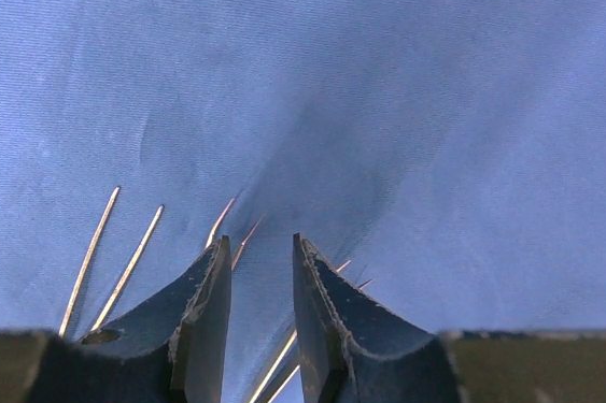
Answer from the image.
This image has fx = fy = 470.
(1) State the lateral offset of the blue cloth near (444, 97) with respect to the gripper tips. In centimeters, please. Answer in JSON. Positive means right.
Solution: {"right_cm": 6.0}
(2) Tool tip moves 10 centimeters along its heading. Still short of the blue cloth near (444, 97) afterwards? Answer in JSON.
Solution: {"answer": false}
